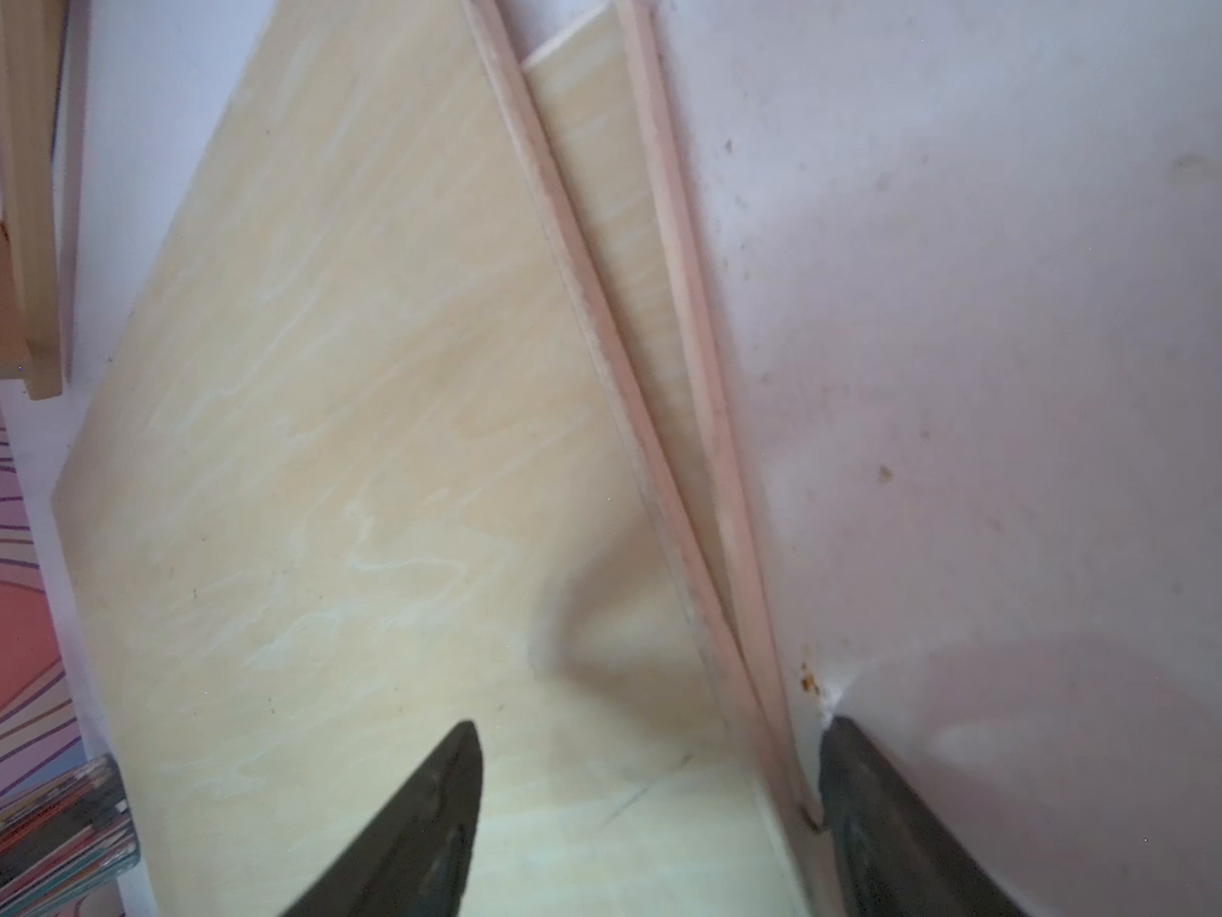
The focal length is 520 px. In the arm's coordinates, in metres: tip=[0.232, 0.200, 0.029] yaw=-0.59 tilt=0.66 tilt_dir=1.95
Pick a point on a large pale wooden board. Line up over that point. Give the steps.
Large pale wooden board: pixel (358, 537)
Where the gripper would land: (681, 725)
Offset right in the picture ≈ -0.098 m
Offset up in the picture ≈ 0.022 m
Picture right, in the arm's axes = (cos(yaw), sin(yaw)) = (cos(-0.59), sin(-0.59)) = (0.831, -0.556)
Picture up, in the arm's axes = (-sin(yaw), cos(yaw)) = (0.556, 0.831)
Move = offset right * picture right + offset up * picture up = -0.098 * (0.831, -0.556) + 0.022 * (0.556, 0.831) = (-0.069, 0.073) m
New position = tip + move = (0.232, 0.200) + (-0.069, 0.073) = (0.163, 0.273) m
Length of the move = sqrt((-0.069)^2 + 0.073^2) = 0.100 m
Lined up already (within 0.02 m)? 0.100 >= 0.02, so no
